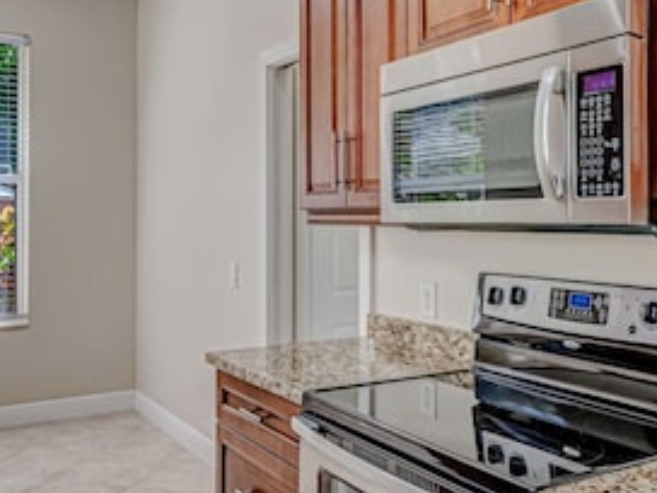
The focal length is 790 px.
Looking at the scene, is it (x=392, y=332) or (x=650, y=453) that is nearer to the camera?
(x=650, y=453)

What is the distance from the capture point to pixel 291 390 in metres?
2.05

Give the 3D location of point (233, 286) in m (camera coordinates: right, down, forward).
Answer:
(-0.47, 0.19, 3.89)

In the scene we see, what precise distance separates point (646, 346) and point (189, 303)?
310 cm

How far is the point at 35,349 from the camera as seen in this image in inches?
198

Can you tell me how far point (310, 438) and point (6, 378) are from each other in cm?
363

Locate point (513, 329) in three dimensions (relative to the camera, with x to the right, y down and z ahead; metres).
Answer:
(0.49, 0.22, 2.10)

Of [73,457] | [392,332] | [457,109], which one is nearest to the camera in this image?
[457,109]

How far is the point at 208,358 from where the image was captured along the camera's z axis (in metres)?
2.50

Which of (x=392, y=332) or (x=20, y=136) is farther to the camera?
(x=20, y=136)

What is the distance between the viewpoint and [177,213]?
461 centimetres

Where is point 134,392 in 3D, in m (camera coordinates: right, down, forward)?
(-1.29, 0.96, 5.34)

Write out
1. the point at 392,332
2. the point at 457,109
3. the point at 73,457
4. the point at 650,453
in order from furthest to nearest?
1. the point at 73,457
2. the point at 392,332
3. the point at 457,109
4. the point at 650,453

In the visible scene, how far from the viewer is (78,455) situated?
4.40 meters

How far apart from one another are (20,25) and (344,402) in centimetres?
398

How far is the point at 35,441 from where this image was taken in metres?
4.68

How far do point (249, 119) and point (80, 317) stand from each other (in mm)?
2197

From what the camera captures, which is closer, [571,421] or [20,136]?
[571,421]

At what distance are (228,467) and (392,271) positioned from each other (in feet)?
2.72

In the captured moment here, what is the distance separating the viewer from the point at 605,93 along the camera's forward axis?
57.4 inches

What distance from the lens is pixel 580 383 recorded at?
6.11ft

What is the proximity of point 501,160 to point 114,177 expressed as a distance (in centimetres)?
396

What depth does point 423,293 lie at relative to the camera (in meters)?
2.57
